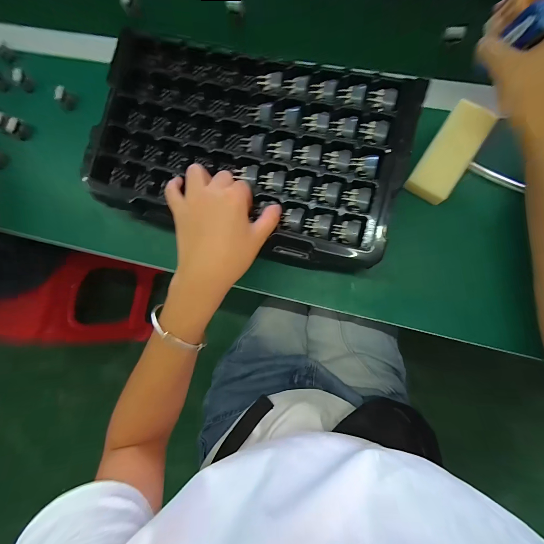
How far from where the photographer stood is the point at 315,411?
0.403 meters

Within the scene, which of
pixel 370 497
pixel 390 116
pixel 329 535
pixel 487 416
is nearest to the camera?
pixel 329 535

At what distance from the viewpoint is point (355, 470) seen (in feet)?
0.810

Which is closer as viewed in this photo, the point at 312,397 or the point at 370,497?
the point at 370,497

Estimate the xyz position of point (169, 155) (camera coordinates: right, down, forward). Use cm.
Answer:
(-13.2, -14.9, 35.3)

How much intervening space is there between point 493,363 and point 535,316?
235mm

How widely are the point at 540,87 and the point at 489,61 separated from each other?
0.203 ft

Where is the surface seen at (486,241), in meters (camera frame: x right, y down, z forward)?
(0.258, -0.037, 0.330)

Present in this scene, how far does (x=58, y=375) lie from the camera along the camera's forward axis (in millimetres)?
1172

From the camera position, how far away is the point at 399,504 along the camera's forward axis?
0.212 metres

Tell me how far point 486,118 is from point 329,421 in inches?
17.26

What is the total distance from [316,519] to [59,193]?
600mm

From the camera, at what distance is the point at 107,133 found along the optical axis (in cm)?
33.7

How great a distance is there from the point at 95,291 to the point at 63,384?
0.496 m

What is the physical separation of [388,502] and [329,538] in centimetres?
5.7

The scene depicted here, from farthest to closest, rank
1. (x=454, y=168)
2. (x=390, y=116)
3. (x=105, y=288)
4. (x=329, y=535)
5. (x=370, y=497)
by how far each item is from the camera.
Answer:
(x=105, y=288)
(x=454, y=168)
(x=390, y=116)
(x=370, y=497)
(x=329, y=535)

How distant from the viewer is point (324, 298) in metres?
0.372

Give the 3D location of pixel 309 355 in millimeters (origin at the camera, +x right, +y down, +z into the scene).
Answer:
(69, 153, 504)

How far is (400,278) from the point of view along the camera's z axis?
39.2cm

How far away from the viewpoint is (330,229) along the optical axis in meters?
0.314

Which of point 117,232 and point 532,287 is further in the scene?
point 117,232

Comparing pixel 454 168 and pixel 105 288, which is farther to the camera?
pixel 105 288

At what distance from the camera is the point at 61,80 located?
44.6cm
